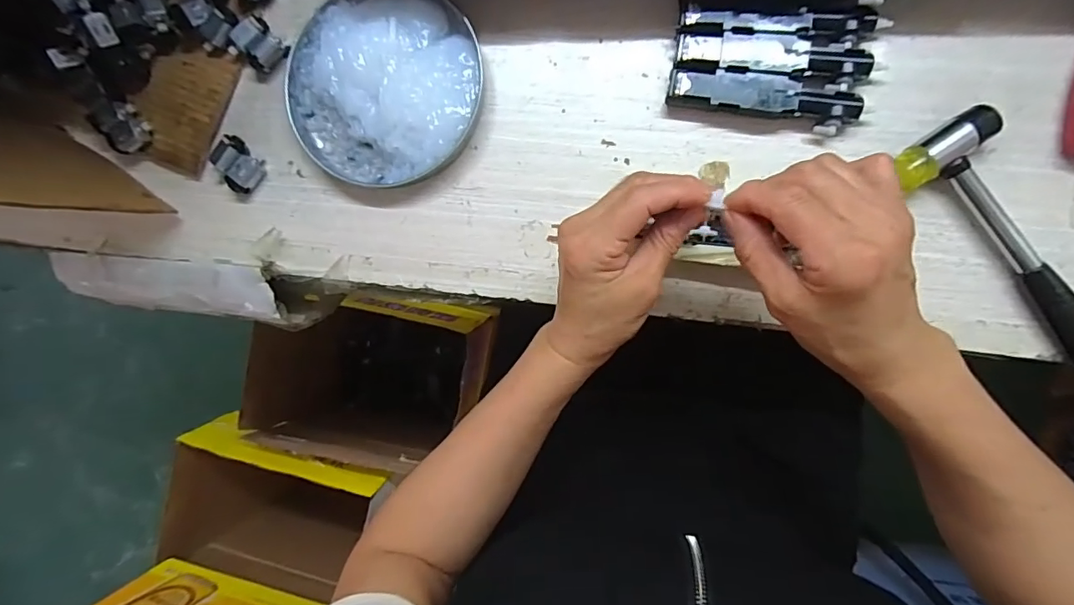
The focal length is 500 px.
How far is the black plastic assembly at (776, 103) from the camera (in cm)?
32.9
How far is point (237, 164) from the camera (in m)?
0.38
